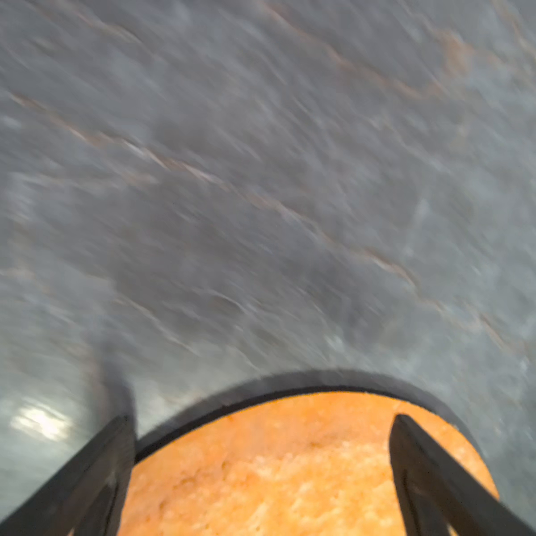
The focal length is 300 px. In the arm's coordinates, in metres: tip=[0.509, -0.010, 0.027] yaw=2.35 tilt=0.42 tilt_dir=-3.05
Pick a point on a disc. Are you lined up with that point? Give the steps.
Disc: at (286, 474)
Where the gripper would land: (248, 425)
Error right in the picture ~ 0.014 m
Error up in the picture ~ -0.020 m
Picture right, in the arm's axes = (cos(yaw), sin(yaw)) = (cos(2.35), sin(2.35)) = (-0.703, 0.711)
Picture up, in the arm's axes = (-sin(yaw), cos(yaw)) = (-0.711, -0.703)
Move = error right * picture right + error up * picture up = 0.014 * (-0.703, 0.711) + (-0.020) * (-0.711, -0.703) = (0.004, 0.024) m
Target = tip + move = (0.509, -0.010) + (0.004, 0.024) = (0.513, 0.014) m
Distance to move = sqrt(0.004**2 + 0.024**2) = 0.024 m
Lined up (within 0.02 m)? 0.024 >= 0.02, so no
